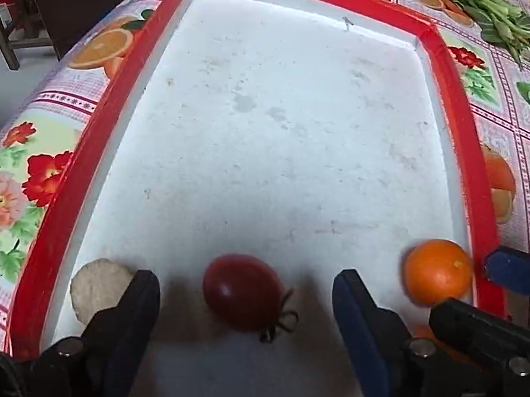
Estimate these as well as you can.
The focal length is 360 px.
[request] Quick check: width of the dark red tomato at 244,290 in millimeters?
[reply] 30 mm
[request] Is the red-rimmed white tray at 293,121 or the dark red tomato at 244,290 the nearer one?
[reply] the dark red tomato
